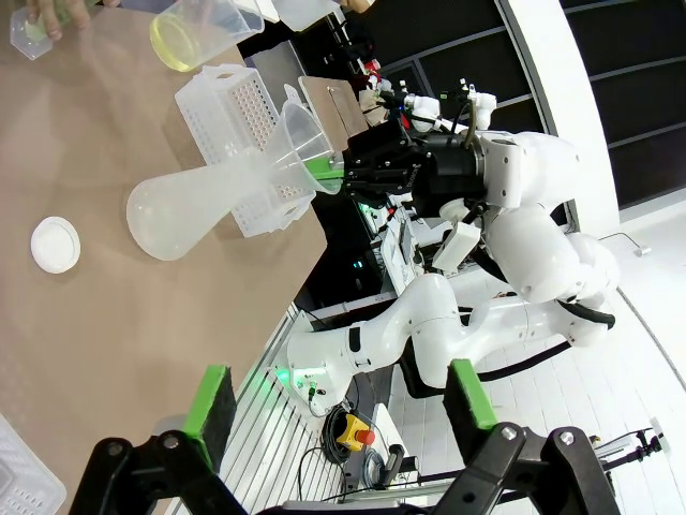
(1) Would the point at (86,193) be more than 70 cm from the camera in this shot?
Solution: no
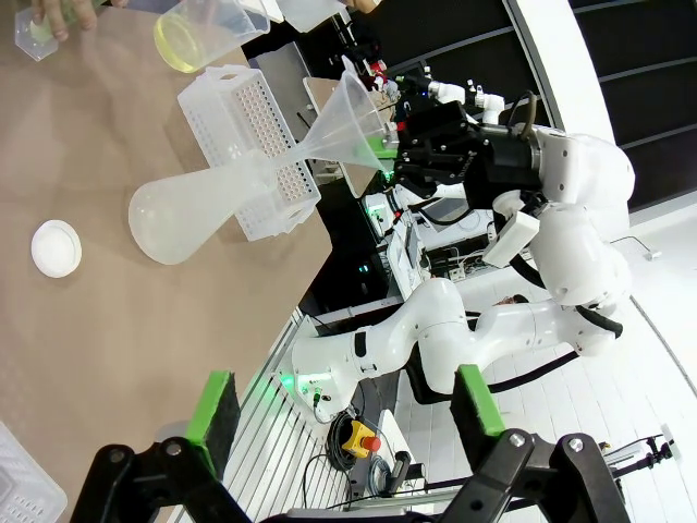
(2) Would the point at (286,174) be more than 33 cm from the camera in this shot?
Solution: yes
